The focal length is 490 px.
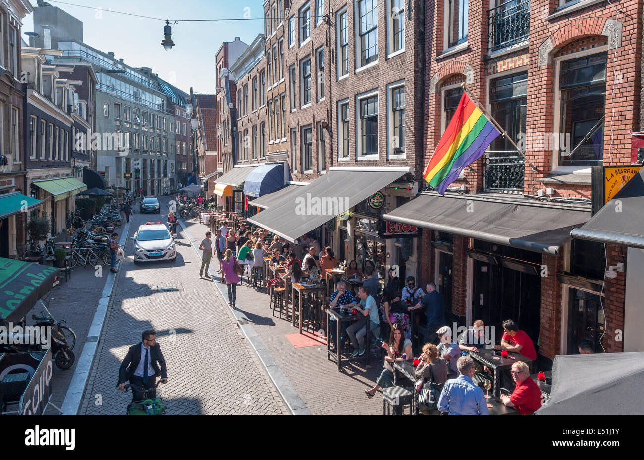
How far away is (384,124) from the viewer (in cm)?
1461

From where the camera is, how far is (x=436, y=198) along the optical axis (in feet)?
39.1

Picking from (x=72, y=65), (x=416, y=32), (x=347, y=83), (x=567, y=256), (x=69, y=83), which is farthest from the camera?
(x=72, y=65)

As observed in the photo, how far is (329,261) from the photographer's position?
14.4m

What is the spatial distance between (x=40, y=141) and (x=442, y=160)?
23.2 meters

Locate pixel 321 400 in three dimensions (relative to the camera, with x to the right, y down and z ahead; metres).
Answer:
(-0.01, 2.92, 8.44)

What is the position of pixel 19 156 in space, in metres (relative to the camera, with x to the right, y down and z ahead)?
(-13.15, -3.19, 21.39)

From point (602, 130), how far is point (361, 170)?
8384 millimetres

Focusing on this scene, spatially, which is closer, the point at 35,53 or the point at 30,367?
the point at 30,367

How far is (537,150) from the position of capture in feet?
29.8

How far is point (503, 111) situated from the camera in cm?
1038

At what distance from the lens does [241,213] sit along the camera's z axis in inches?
1363

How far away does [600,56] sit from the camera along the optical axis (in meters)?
7.99

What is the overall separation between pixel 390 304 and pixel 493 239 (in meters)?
3.56

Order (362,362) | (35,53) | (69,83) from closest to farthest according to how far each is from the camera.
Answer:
1. (362,362)
2. (35,53)
3. (69,83)

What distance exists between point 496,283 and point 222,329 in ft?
22.3

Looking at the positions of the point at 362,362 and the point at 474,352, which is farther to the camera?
the point at 362,362

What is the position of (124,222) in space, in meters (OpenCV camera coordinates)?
(-16.79, -0.65, 41.81)

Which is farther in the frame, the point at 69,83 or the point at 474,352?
the point at 69,83

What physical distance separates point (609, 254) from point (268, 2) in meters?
26.1

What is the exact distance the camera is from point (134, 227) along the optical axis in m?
37.6

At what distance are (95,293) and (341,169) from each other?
933cm

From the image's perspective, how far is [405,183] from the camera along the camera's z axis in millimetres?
13289
